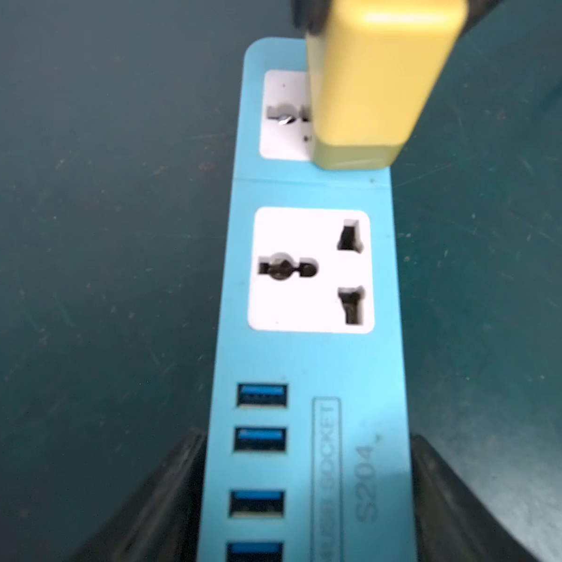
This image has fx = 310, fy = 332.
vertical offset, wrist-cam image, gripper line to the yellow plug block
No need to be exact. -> 98 mm up
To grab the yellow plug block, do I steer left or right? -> right
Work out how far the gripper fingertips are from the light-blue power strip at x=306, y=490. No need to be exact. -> 22 mm
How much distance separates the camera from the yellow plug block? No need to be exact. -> 64 mm
